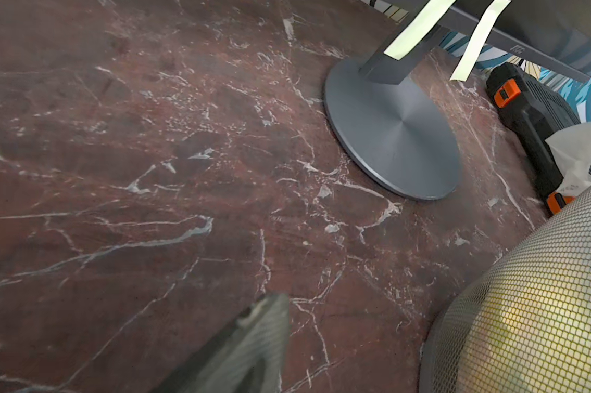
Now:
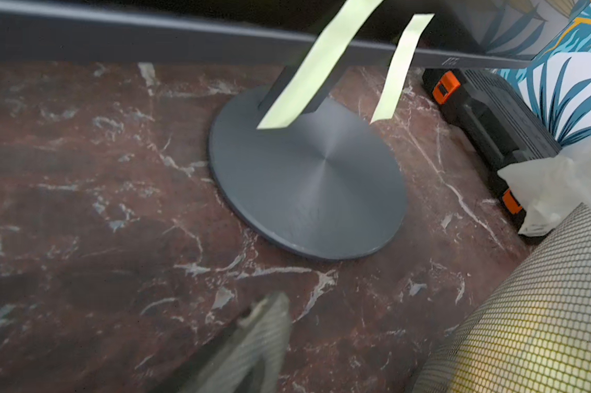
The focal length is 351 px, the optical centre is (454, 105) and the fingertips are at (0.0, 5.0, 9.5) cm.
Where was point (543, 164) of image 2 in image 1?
[584, 127]
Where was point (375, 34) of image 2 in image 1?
[467, 5]
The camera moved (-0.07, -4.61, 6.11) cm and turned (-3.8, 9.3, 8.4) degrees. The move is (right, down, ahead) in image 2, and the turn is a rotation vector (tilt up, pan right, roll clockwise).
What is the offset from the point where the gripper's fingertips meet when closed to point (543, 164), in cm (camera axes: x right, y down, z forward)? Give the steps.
In image 1: (584, 127)
Lens distortion: small
Without the rotation = (584, 127) rotated by (3.8, -9.3, -8.4) degrees = (523, 89)
Shift in y = 89 - 164 = -75 px
Pixels from centre = 89 - 105 = -16 px
Depth = (focal length * move down - pixels from centre * move ahead) / shift = (351 * (-4.61) - (-16) * 6.11) / (-75) = (-1618.11 - (-97.76)) / (-75) = -1520.35 / (-75) = 20.3 cm
Right of the camera ≈ 5.1 cm
Down from the camera ≈ 3.2 cm
From the fingertips = (right, down, depth) - fingertips = (5.1, 3.2, 20.3) - (0.0, 5.0, 9.5) = (5.1, -1.8, 10.8) cm
Between the fingers? no
